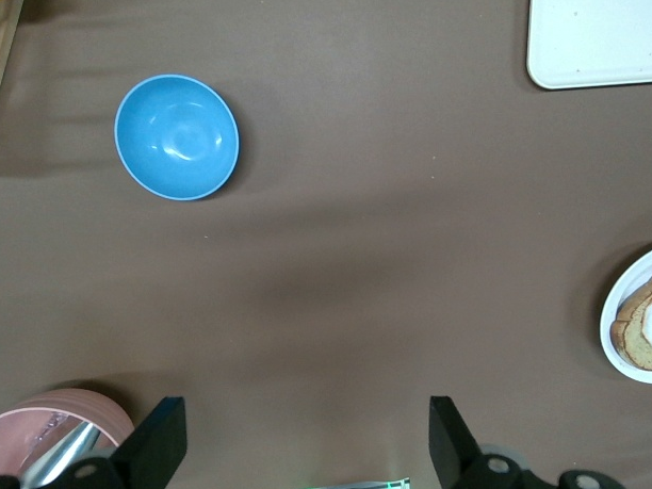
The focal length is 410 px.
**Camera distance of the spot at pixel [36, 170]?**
Roughly 0.519 m from the viewpoint.

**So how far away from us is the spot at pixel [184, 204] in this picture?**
Estimated at 0.533 m.

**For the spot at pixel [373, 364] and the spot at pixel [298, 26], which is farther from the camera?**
The spot at pixel [373, 364], it's more distant.

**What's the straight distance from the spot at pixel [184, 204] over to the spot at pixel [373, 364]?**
It comes to 0.347 m.

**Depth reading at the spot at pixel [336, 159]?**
That's 0.521 m.

